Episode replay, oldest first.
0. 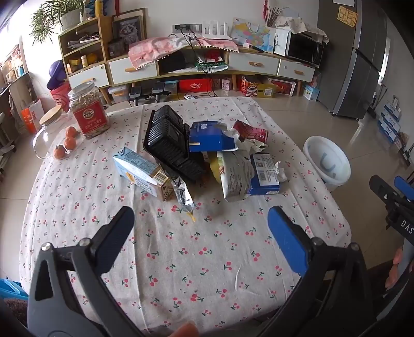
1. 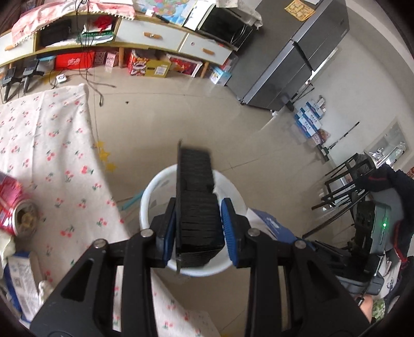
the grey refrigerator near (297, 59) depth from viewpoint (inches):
40.5
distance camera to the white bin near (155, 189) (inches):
9.5
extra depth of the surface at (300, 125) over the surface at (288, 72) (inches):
46.9
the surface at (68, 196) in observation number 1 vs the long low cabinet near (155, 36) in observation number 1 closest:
surface at (68, 196) in observation number 1
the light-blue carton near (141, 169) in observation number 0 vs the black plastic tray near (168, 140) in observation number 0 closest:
black plastic tray
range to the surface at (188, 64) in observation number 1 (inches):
44.5
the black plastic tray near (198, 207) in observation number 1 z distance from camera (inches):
4.5
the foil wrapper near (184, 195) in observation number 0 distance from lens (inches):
9.5
